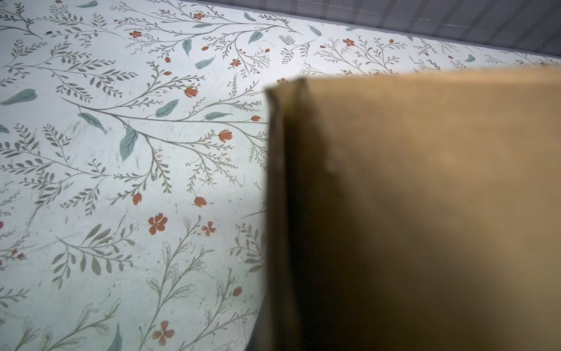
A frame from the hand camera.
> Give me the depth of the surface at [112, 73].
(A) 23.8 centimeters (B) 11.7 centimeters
A
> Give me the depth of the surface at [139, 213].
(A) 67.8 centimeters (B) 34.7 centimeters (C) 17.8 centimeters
C
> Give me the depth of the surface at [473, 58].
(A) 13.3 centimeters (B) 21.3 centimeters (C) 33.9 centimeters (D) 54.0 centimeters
C
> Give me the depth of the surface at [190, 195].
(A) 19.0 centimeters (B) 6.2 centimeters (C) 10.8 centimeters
A
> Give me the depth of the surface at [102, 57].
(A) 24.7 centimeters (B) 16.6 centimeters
A
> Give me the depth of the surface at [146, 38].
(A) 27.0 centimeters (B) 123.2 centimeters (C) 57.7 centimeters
A
